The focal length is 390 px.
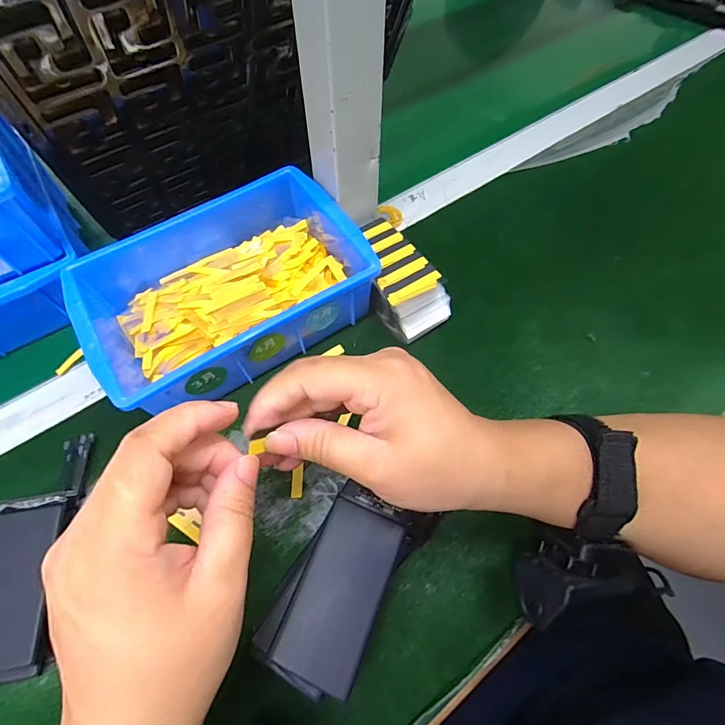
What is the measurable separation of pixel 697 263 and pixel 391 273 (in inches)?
11.65

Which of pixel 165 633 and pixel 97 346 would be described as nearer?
pixel 165 633

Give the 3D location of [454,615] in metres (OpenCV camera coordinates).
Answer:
(0.055, 0.150, 0.233)

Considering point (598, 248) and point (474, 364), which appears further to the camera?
point (598, 248)

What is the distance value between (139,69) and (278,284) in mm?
154

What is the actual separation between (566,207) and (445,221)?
12.7 centimetres

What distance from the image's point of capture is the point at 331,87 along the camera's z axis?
238 mm

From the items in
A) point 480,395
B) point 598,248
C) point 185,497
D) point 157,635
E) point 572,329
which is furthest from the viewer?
point 598,248

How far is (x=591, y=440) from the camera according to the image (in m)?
0.193

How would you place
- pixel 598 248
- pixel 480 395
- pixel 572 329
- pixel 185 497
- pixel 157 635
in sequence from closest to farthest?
1. pixel 157 635
2. pixel 185 497
3. pixel 480 395
4. pixel 572 329
5. pixel 598 248

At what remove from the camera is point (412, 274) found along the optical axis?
30.6 centimetres

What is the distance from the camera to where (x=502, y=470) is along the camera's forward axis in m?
0.176

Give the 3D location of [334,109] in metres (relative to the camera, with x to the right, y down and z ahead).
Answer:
(-0.018, -0.161, 0.249)

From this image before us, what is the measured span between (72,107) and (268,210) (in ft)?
0.470

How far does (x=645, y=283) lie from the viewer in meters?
0.344

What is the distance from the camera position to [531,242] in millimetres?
375

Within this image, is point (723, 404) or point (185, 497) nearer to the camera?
point (185, 497)

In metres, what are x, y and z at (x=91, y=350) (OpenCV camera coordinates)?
(-0.173, -0.007, 0.251)

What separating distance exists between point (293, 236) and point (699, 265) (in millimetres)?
375

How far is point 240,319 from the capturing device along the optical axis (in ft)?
0.980

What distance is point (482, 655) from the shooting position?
222 mm

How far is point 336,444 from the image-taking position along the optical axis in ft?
0.569

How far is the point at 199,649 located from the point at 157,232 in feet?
0.941
